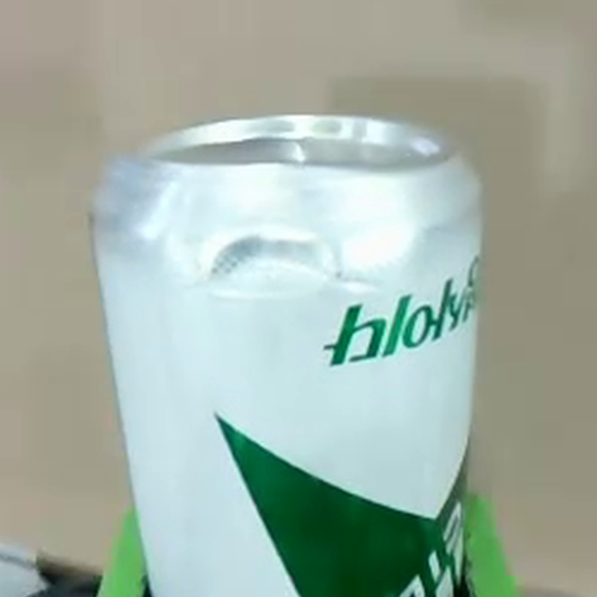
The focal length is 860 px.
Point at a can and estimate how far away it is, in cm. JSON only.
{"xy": [288, 257], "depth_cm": 8.8}
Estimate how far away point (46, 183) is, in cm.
24.6
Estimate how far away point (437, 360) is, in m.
0.10
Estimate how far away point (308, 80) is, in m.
0.22
